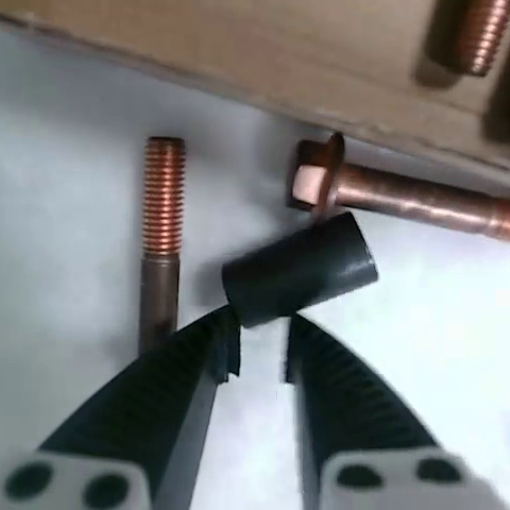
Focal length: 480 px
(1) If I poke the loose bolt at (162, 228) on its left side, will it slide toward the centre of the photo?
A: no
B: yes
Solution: B
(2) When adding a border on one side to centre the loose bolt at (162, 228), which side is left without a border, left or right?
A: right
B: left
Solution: A
